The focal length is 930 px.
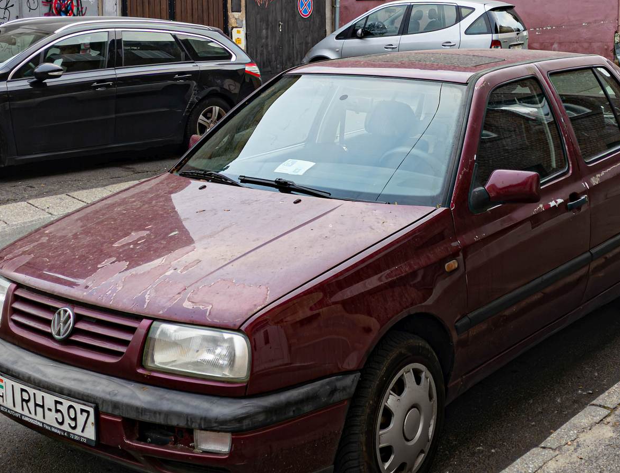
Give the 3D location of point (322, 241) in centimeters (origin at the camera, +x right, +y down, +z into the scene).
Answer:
(5, 2, 336)

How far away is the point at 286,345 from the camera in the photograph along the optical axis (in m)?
2.97

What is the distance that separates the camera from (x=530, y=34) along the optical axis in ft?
66.7

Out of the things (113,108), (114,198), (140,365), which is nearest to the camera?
(140,365)

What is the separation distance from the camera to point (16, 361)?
3.31m

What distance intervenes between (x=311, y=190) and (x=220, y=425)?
50.6 inches

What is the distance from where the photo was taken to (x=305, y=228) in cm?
348

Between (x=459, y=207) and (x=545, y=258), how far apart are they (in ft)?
2.18

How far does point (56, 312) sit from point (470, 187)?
1666 millimetres

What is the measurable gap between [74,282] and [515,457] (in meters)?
1.86

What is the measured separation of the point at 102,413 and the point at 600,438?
1.93m

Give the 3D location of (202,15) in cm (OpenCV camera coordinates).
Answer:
(-194, -399, 1669)

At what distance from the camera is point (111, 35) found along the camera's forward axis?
1016 centimetres

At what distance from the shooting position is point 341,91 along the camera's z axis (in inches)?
172

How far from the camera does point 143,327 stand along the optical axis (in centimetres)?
303

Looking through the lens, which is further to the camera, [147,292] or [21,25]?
[21,25]

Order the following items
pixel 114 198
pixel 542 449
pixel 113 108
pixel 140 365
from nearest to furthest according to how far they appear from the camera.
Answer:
pixel 140 365 < pixel 542 449 < pixel 114 198 < pixel 113 108

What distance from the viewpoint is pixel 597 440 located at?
363 cm

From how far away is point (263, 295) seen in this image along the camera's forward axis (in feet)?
9.95

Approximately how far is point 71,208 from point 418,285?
572cm

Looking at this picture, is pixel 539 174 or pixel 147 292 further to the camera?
pixel 539 174

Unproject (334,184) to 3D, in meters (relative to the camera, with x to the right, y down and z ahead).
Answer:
(0.10, -0.22, 3.86)

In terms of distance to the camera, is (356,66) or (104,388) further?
(356,66)
